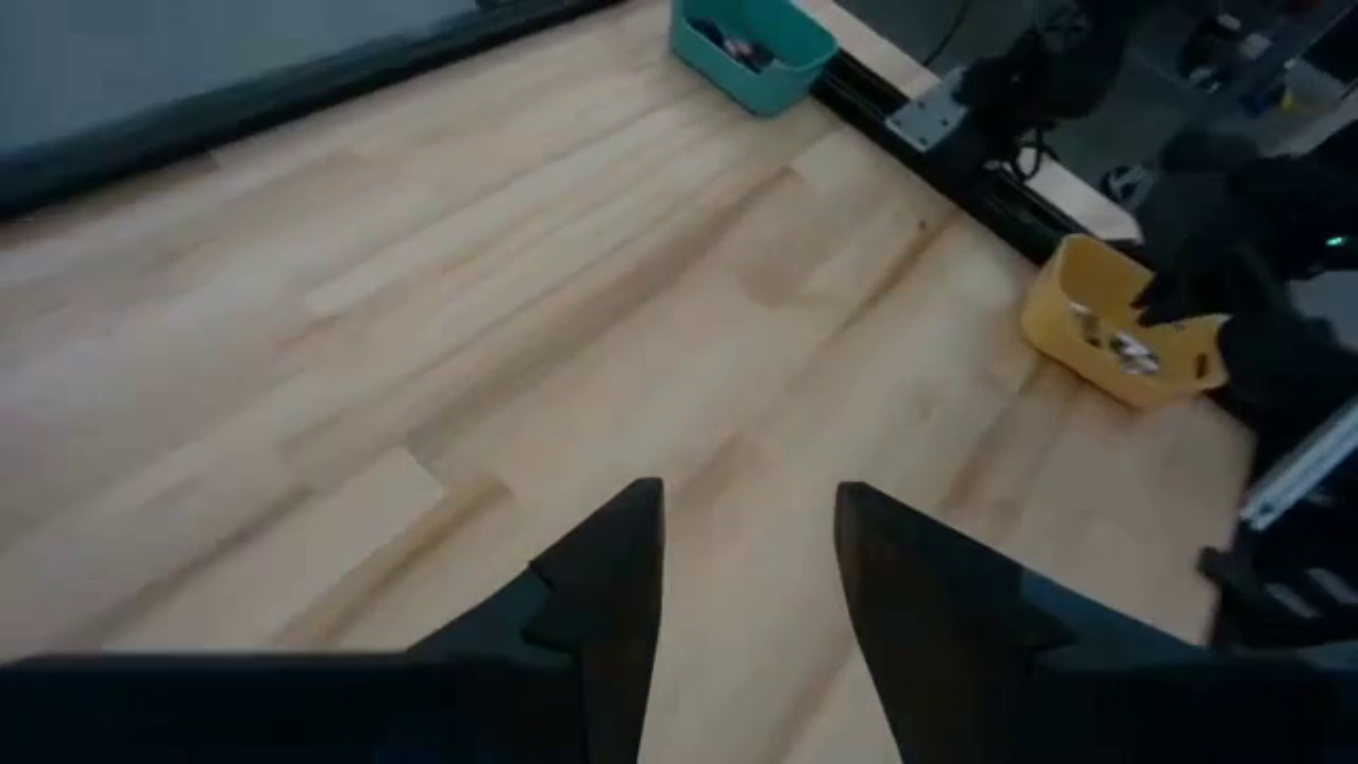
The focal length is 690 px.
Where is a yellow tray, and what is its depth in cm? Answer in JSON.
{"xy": [1091, 283], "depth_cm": 61.6}
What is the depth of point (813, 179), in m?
0.63
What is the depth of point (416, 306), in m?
0.44
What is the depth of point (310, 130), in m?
0.49
